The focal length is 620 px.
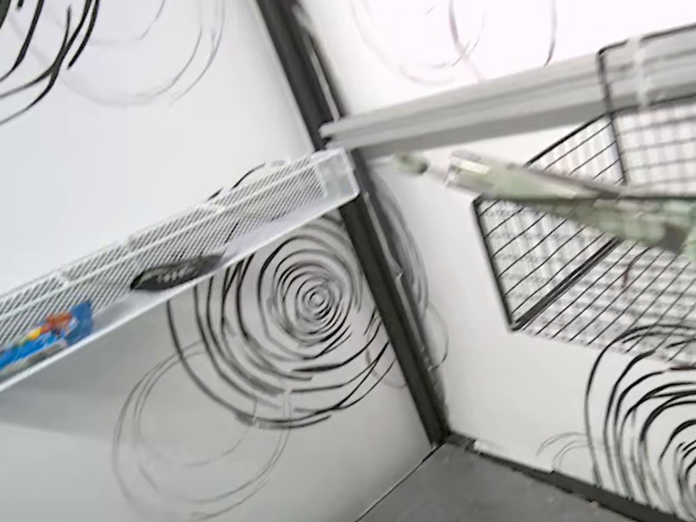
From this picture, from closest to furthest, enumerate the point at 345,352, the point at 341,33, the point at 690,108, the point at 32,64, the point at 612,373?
the point at 690,108 < the point at 612,373 < the point at 32,64 < the point at 341,33 < the point at 345,352

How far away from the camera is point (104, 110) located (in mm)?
690

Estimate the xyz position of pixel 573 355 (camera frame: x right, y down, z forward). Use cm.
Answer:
(25.0, 9.8, 64.0)

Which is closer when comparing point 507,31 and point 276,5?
point 507,31

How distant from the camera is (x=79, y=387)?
0.687m

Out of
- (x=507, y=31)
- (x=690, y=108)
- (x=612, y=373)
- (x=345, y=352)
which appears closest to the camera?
(x=690, y=108)

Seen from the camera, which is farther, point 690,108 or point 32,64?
point 32,64

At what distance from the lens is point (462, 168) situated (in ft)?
1.146

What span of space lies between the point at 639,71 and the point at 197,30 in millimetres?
499

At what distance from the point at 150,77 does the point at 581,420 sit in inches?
22.88

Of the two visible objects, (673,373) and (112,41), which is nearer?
(673,373)

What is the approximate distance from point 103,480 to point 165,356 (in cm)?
13.5

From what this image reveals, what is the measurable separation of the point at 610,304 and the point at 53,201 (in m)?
0.552

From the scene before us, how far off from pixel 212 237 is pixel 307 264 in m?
0.157

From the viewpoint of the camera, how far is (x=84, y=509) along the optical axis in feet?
2.259

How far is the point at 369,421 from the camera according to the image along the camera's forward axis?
85.3cm

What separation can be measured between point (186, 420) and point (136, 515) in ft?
0.346

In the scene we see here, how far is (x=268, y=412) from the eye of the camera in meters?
0.784

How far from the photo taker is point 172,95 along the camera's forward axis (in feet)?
2.366

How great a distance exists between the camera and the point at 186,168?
730 mm

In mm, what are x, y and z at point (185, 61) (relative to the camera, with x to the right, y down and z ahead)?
(-164, -198, 727)

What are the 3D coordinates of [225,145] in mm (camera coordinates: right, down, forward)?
(-129, -120, 750)

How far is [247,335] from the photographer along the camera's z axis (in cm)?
76.9
